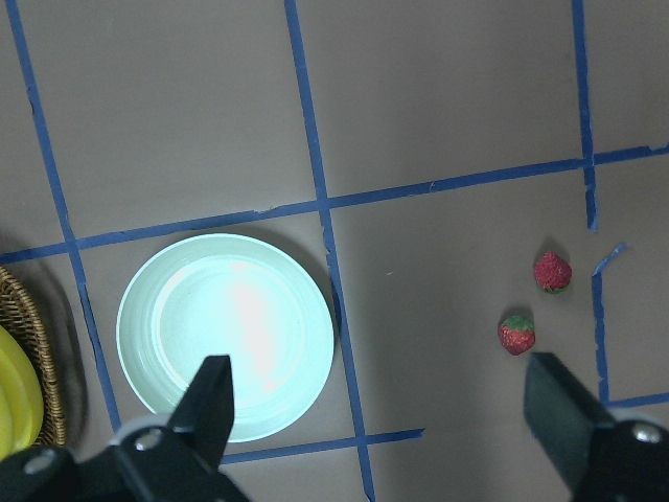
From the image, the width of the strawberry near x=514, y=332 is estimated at 3 centimeters.
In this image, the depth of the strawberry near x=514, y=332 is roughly 44 centimeters.
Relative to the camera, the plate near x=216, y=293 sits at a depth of 46 centimeters.
